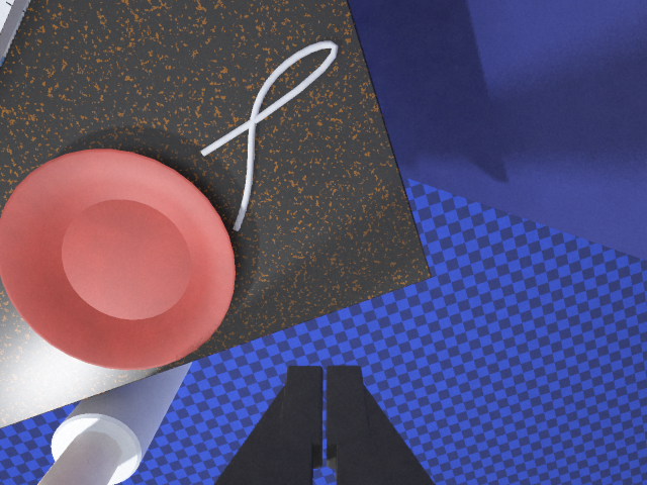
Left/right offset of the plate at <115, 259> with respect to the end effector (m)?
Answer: left: 0.195
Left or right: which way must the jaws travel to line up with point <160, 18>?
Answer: left
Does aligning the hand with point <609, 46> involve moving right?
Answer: yes
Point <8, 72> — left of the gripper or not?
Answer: yes
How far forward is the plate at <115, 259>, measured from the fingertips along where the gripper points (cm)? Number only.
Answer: 24.9
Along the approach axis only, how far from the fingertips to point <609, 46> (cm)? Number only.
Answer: 20.7
